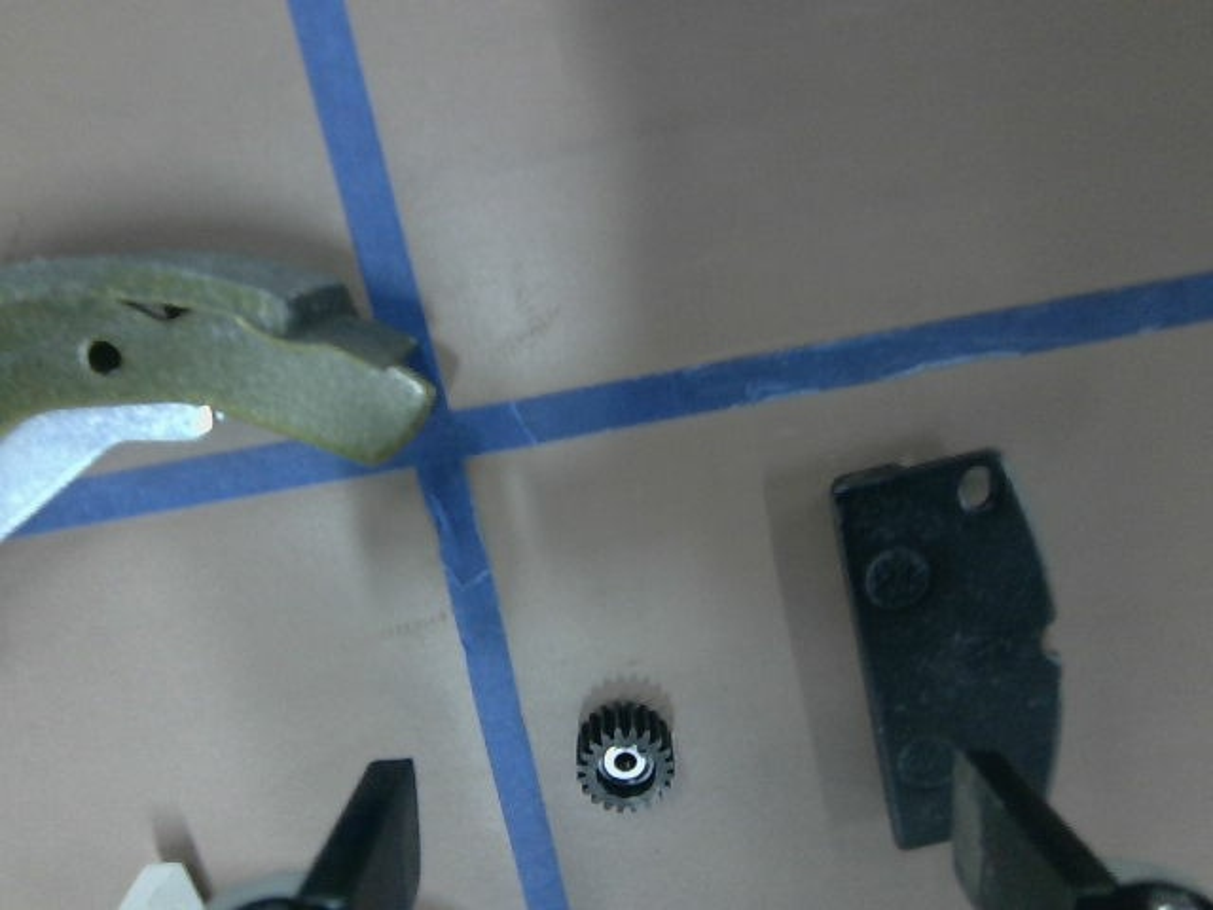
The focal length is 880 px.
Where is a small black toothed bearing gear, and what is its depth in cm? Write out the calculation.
Pixel: (626, 744)
Endpoints: (625, 702), (625, 808)
Apparent size = 808 − 702 = 106 px
Physical size ≈ 2.3 cm
Distance = focal length × physical size / apparent size = 880 × 2.3 / 106 = 19.1 cm
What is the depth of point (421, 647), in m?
0.19
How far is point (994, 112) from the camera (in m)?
0.16
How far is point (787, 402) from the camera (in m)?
0.18
